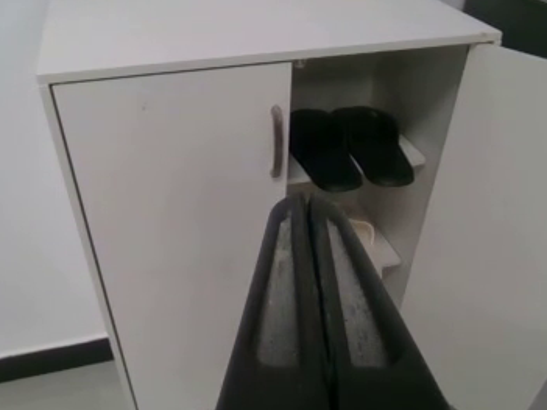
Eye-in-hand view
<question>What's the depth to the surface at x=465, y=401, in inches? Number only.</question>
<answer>32.2</answer>
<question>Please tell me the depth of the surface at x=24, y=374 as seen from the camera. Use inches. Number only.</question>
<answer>39.4</answer>
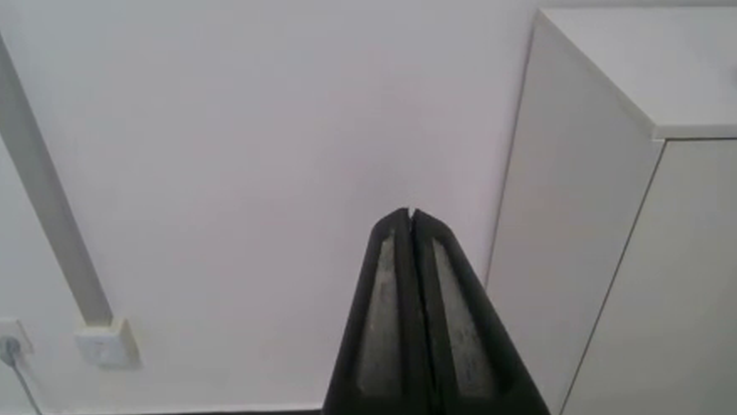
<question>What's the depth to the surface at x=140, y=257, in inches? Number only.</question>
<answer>27.6</answer>
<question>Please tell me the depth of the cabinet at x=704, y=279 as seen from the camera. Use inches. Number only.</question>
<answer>15.4</answer>
